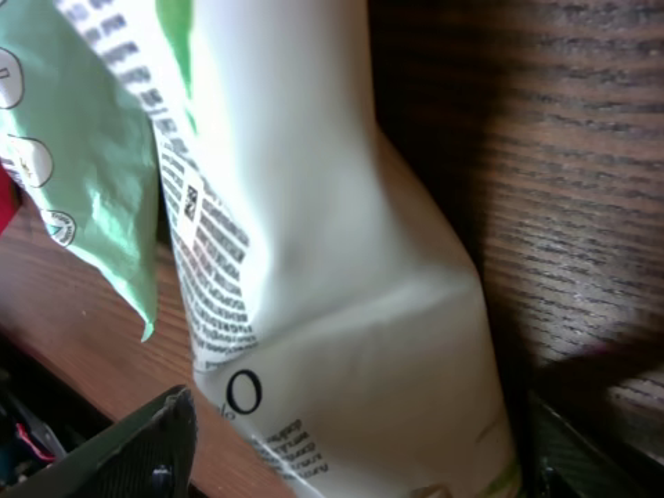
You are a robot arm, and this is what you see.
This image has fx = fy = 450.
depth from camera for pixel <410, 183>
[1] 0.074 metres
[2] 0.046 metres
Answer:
1
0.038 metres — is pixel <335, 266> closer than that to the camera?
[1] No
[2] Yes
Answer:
1
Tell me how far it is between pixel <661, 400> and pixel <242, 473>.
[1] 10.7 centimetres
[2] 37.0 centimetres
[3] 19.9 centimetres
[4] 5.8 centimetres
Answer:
3
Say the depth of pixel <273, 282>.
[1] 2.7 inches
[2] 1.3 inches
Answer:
1
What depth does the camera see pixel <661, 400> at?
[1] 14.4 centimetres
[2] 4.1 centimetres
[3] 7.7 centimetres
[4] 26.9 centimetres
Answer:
3
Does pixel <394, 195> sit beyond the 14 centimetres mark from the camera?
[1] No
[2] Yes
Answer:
1
